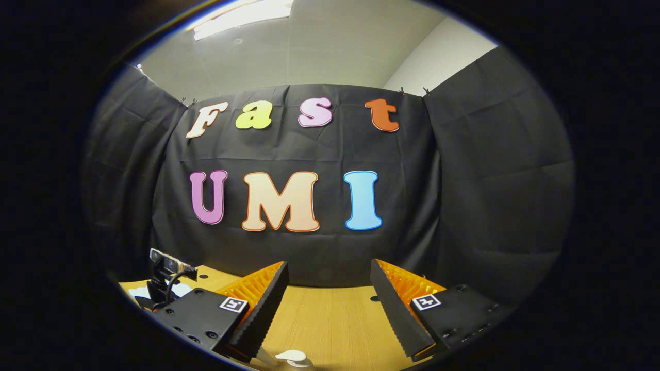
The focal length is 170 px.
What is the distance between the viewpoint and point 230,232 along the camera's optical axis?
71.7 centimetres

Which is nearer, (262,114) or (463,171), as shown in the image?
(463,171)

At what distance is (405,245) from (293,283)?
0.626 metres

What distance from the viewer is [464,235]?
1.898 feet

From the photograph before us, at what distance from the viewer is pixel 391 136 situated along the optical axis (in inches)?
34.16

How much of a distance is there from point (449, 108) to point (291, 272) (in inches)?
54.64

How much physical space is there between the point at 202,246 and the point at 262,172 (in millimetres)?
625

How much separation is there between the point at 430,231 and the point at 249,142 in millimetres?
1161

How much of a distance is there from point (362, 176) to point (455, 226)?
23.21 inches

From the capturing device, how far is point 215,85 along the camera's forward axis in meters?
1.706

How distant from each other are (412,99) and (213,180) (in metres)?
1.446

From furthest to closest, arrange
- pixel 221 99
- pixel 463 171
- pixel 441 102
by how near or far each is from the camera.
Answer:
1. pixel 221 99
2. pixel 441 102
3. pixel 463 171

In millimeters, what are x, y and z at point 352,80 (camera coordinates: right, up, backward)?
(349, 1929, -2017)

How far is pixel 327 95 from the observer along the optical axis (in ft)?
3.019

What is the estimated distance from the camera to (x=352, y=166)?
2.734ft

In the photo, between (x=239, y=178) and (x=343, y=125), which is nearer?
(x=239, y=178)

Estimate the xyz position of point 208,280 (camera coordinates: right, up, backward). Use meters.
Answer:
(-0.641, -0.542, -0.561)

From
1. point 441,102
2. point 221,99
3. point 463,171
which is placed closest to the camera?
point 463,171

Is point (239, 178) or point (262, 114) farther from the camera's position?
point (262, 114)

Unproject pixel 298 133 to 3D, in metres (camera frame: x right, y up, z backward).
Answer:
(-0.175, 0.352, -0.857)

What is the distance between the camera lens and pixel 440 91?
2.435ft

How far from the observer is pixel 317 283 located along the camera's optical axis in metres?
0.710

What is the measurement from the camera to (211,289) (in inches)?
19.15
